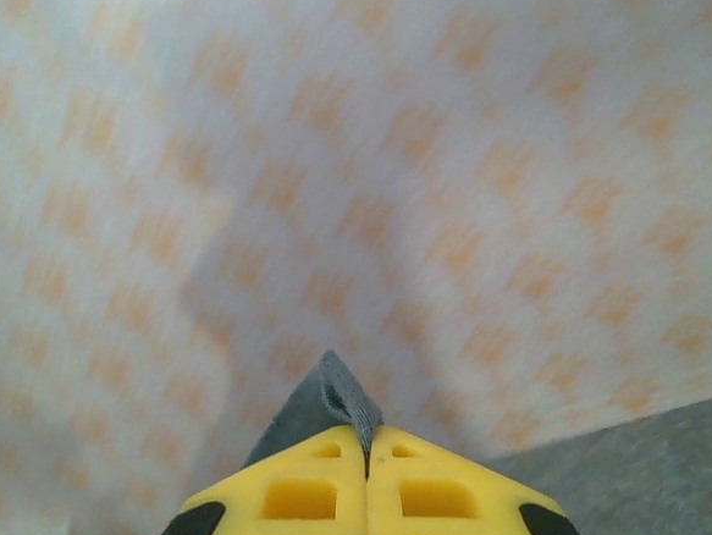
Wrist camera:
Am I right that the point at column 303, row 105 is closer to the camera than the point at column 417, row 374, or not?
yes
Am I right that the point at column 67, row 32 is closer to the camera than the point at column 16, row 210, or not?
yes
Am I right that the point at column 77, row 83 is closer to the camera than the point at column 453, row 392, or not?
yes
Tell me if the point at column 117, row 334 is nearer to the camera than 1000 millimetres.
yes
From the point at column 16, row 210, how far is the point at column 67, row 32?
Around 192 millimetres, point to point.
